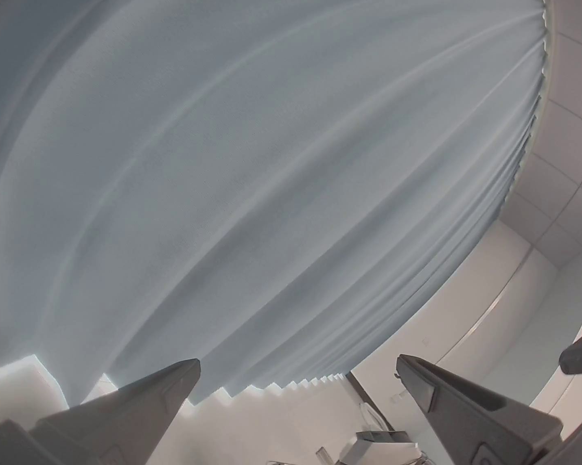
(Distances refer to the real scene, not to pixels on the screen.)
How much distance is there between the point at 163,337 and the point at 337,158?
1.507 ft

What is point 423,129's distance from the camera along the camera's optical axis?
14.07 inches

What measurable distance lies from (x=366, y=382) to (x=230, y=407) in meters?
2.111

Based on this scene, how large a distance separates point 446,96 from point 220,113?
47.2cm

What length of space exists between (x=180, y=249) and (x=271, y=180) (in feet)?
0.403

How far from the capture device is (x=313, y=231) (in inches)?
13.79

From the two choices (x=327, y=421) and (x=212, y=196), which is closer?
(x=212, y=196)

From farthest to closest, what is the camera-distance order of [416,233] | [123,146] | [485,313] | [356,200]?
1. [485,313]
2. [416,233]
3. [356,200]
4. [123,146]

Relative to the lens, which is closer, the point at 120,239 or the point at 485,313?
the point at 120,239

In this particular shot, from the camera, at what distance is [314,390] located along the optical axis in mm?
1321

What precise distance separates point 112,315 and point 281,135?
29.8 centimetres

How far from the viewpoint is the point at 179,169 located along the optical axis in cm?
21.7

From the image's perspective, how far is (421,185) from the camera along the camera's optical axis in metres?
0.502

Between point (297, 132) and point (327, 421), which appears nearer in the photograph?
point (297, 132)

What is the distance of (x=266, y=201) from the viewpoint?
0.355m

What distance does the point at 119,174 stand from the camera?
213 mm

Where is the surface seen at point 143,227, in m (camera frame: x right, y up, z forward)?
(-0.169, 0.009, 0.212)

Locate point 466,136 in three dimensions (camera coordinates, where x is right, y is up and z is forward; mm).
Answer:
(517, 303, 491)

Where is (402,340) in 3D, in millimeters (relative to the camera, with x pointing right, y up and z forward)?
(1321, -1246, 2080)

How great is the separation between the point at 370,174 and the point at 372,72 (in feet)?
0.553

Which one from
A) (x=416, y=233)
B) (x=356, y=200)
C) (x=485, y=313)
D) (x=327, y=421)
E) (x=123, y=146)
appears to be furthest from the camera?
(x=485, y=313)

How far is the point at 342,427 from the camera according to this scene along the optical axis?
3.696ft

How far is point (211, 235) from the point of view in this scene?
218 mm
